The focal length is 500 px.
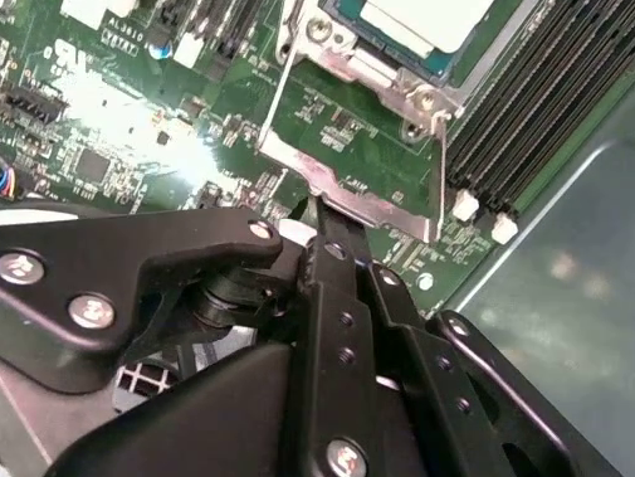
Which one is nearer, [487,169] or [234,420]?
[234,420]

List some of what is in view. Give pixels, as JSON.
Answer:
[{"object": "cpu cover", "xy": [362, 193]}]

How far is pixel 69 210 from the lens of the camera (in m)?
0.19

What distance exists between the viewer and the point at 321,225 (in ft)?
0.47

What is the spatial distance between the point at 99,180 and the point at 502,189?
161mm

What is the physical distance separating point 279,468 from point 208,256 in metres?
0.04

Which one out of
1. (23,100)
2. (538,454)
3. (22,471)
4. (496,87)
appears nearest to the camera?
(22,471)

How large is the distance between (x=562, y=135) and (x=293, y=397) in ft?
0.57

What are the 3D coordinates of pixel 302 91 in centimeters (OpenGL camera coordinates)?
(-0.6, 5.4, -18.4)

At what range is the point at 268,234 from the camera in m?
0.12

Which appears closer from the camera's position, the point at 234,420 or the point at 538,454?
the point at 234,420

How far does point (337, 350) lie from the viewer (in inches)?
3.25

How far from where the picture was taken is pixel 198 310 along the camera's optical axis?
107 mm

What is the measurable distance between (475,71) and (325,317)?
13.4cm

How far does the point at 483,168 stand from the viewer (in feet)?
0.66

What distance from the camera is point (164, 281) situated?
90 mm

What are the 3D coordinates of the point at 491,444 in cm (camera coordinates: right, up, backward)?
(2.7, -3.3, -7.9)

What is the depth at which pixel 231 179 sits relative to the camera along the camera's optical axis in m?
0.20
